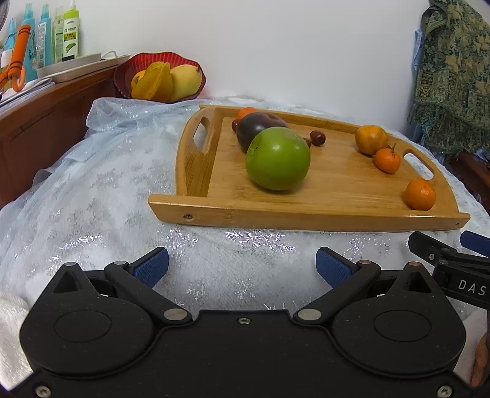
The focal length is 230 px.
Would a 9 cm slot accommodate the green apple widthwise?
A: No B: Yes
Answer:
B
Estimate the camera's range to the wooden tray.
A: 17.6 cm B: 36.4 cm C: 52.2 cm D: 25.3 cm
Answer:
A
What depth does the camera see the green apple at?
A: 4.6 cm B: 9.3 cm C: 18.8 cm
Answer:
C
